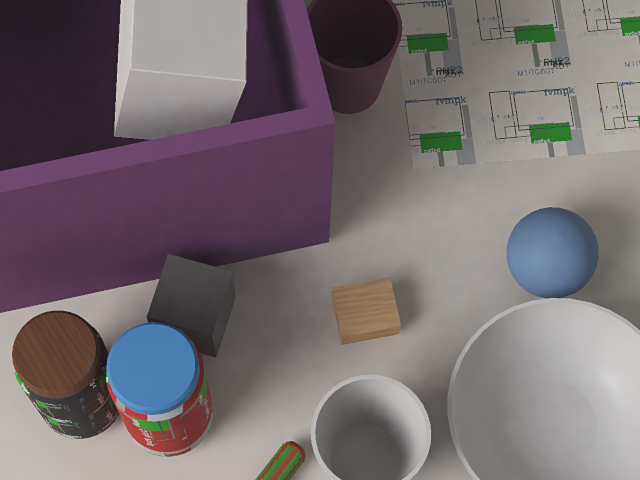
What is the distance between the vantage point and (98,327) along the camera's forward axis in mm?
1123

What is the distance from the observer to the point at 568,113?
1.186m

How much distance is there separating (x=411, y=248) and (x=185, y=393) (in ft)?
0.834

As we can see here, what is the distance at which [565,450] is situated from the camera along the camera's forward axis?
1.093 meters

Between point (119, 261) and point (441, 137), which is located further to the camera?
point (441, 137)

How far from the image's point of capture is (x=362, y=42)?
1.175 metres

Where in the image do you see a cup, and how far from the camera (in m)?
(355, 46), 1.183 m

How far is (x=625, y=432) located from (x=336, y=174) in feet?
0.947

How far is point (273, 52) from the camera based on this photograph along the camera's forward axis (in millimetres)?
1112

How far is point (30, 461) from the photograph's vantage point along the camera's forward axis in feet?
3.574

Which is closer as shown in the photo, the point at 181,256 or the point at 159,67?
the point at 159,67

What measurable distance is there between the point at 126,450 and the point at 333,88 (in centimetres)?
30.5

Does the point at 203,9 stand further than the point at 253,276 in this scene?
No

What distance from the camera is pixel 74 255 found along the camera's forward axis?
105.1 cm

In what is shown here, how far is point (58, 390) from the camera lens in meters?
0.974

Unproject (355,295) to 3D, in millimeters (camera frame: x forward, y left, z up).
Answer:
(1111, -26, -40)

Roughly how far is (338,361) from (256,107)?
21.2 centimetres

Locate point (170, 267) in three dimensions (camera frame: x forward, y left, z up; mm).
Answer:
(1078, 106, -19)
